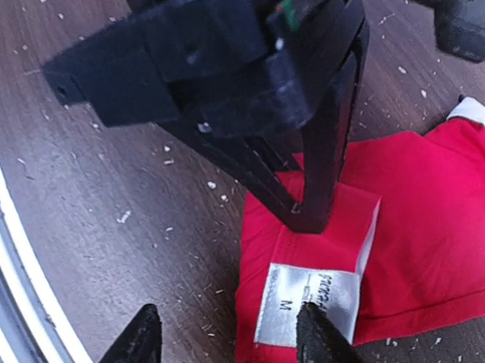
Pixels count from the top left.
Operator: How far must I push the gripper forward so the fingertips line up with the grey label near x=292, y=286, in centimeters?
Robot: around 2.4 centimeters
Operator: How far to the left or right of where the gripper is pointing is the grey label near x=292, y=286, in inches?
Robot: right 0.9 inches
